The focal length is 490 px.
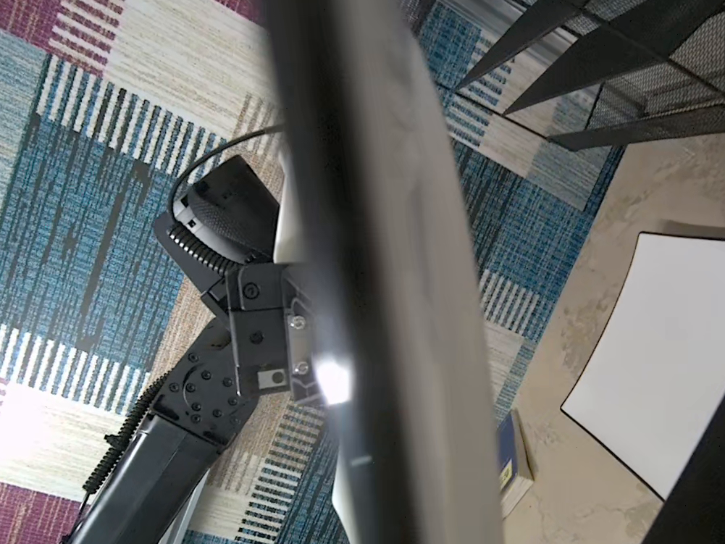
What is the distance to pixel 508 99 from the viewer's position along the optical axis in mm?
721

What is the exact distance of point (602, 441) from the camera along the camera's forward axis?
46.5cm

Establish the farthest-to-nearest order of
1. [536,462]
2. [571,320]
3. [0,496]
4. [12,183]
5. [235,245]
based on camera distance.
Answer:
[0,496] > [12,183] > [571,320] > [536,462] > [235,245]

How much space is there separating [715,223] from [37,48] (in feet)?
2.595

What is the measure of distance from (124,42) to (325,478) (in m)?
0.621

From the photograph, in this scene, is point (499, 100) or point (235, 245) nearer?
point (235, 245)

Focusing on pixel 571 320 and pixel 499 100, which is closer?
pixel 571 320

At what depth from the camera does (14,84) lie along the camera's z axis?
2.284 ft

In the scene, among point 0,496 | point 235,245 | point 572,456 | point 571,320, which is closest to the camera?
point 235,245

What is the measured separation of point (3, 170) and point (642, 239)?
782 millimetres

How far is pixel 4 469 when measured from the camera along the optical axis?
29.85 inches

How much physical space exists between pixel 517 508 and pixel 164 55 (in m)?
0.699

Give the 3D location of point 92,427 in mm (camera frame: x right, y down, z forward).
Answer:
(-375, 212, 757)

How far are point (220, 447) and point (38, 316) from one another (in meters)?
0.507

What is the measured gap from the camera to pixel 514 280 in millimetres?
752

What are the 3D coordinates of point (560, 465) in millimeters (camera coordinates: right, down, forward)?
(234, 213, 527)

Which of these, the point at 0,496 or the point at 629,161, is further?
the point at 0,496

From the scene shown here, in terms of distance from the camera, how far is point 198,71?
70.4 cm

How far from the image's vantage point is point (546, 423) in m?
0.591

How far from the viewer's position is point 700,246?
1.418 feet

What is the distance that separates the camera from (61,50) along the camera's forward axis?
0.694 meters

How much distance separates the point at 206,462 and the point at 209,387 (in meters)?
0.054

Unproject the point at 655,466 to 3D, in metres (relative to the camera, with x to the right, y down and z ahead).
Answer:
(0.258, 0.159, 0.379)
